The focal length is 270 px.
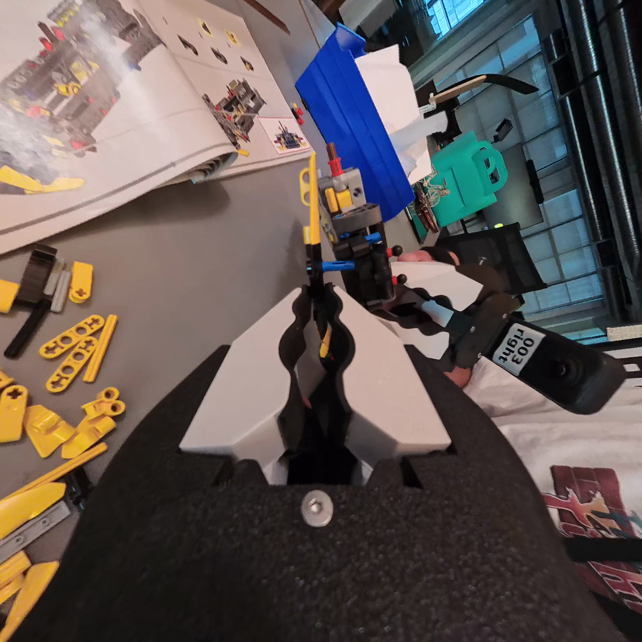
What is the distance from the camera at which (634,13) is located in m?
3.254

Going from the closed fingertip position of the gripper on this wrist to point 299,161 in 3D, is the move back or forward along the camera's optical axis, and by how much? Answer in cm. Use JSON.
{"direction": "forward", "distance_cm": 24.7}

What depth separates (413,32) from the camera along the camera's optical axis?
15.854 feet

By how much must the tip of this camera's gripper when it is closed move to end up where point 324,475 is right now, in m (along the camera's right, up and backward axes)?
(0.003, -0.149, -0.082)

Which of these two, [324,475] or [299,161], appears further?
[299,161]

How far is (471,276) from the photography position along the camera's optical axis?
196 mm

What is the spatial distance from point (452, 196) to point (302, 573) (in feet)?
4.986

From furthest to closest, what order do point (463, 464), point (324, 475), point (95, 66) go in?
point (324, 475) → point (95, 66) → point (463, 464)

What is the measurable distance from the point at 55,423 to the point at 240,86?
0.394 meters

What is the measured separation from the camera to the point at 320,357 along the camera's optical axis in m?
0.304

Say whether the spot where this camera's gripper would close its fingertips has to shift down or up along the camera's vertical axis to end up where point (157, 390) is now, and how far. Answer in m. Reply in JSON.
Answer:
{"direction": "down", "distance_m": 0.058}

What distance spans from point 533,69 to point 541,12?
74.0 cm

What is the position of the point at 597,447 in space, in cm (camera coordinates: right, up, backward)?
(28.2, -12.9, -27.5)

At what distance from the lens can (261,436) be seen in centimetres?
6.7

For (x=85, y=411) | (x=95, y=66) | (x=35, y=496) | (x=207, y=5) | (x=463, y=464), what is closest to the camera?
(x=463, y=464)

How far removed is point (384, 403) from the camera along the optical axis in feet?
0.245

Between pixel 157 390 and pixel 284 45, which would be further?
pixel 284 45

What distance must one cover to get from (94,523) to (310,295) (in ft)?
0.354

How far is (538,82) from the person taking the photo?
4.995 meters

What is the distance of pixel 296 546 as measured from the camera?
0.045 meters

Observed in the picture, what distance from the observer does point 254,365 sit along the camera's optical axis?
0.087 m

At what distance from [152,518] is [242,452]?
0.064 feet

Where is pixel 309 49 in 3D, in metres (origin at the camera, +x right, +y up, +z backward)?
(-0.024, 0.574, -0.569)

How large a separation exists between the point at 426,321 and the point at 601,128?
6522 mm

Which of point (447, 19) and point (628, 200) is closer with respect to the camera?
point (628, 200)

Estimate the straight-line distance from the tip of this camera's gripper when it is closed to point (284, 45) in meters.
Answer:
0.579

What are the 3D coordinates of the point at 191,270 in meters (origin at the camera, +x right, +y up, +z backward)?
(-0.102, 0.040, -0.213)
